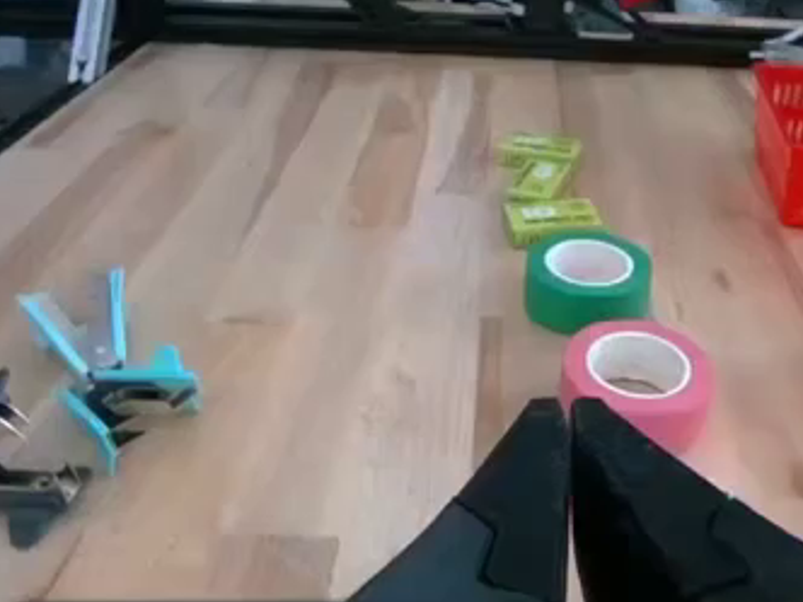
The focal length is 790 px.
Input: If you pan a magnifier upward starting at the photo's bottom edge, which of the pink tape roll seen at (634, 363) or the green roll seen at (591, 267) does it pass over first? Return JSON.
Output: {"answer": "the pink tape roll"}
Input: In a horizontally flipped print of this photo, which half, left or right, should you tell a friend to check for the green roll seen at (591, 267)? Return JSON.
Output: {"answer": "left"}
